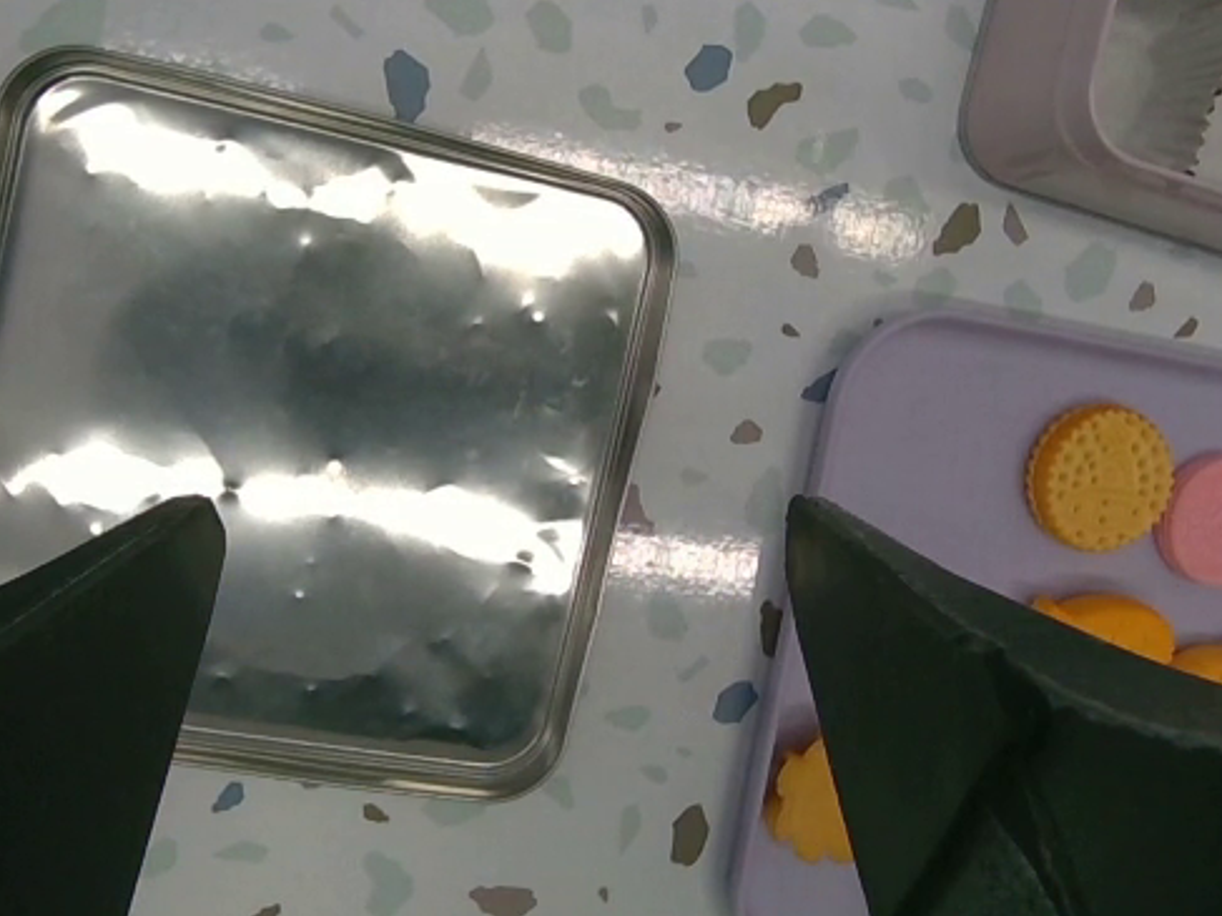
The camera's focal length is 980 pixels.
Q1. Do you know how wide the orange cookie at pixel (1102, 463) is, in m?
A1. approx. 0.05 m

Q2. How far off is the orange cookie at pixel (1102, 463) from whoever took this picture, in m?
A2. approx. 0.31 m

